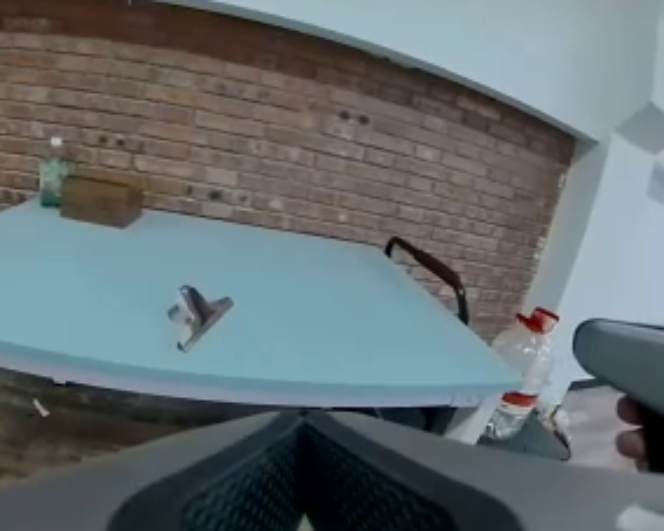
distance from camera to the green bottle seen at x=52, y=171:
0.79m.
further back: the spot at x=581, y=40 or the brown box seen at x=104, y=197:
The spot at x=581, y=40.
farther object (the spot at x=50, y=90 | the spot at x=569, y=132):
The spot at x=569, y=132.
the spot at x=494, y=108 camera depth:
1.26m.
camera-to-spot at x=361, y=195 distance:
1.25m.
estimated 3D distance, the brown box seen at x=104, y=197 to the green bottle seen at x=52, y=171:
0.20m.
